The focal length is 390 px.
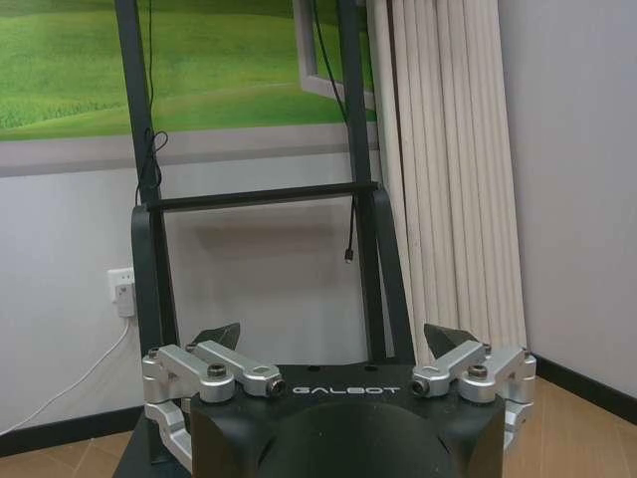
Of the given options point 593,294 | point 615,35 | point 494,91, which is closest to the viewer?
point 615,35

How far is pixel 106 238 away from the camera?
0.994m

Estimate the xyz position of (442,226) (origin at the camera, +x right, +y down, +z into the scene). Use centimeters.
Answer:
(34.6, -4.5, 104.6)

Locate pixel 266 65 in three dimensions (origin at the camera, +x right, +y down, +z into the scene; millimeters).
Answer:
(-130, -484, 1052)

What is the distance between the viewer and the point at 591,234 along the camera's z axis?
0.910 m

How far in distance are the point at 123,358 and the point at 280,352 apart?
417mm

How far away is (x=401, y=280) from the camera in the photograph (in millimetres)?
868

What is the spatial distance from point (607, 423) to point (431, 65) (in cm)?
95.7

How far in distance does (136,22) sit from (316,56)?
1.505 feet

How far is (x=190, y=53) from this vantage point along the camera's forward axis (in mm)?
1007

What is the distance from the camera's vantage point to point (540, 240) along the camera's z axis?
105.1 cm

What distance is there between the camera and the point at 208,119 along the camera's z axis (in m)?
1.030

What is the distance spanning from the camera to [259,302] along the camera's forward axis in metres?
1.099

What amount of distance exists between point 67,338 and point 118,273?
0.210m

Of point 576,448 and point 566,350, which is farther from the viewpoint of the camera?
point 566,350

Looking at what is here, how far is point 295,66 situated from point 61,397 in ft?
3.526

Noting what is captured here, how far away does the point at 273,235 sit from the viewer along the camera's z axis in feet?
3.589

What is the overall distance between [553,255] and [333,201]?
1.982 feet

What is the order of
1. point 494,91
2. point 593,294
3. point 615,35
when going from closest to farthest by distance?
point 615,35 → point 593,294 → point 494,91

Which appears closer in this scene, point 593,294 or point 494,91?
point 593,294

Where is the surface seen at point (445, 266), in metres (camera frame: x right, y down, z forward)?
(0.357, 0.063, 1.056)

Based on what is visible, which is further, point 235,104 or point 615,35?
point 235,104

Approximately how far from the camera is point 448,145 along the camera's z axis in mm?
1032
